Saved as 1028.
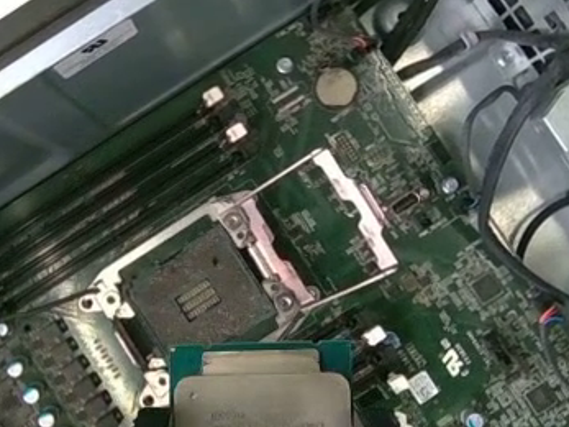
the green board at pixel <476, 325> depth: 329mm
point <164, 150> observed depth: 317mm
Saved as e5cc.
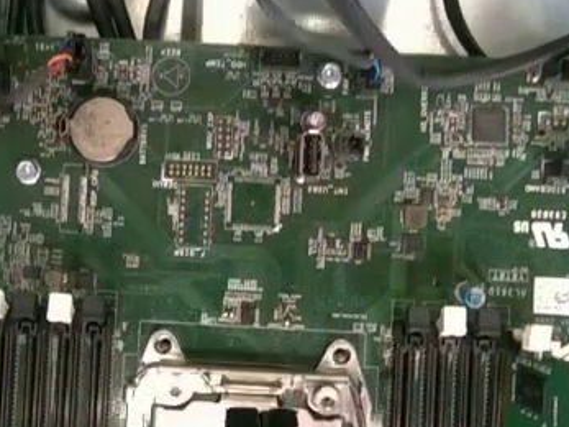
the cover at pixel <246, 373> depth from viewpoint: 201mm
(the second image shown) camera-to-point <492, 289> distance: 212mm
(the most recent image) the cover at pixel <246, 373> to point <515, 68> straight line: 124mm
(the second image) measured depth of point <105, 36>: 212mm
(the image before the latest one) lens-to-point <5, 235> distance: 311mm
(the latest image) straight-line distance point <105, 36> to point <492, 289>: 150mm
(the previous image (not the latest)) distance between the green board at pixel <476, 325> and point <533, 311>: 29mm
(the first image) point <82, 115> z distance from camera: 265mm
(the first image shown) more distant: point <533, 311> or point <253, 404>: point <533, 311>
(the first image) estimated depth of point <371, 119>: 328mm
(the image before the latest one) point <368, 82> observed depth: 328mm
